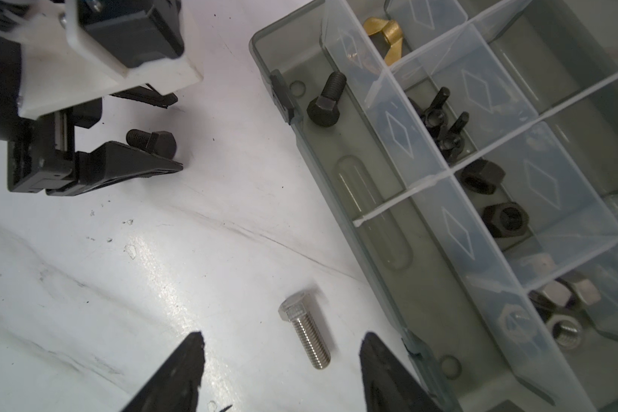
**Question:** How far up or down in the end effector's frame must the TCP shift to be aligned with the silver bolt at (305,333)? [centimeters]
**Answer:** down: 7.2

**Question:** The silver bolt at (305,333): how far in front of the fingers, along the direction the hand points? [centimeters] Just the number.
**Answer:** 6.5

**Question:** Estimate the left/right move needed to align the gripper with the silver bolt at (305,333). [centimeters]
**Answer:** right: 1.6

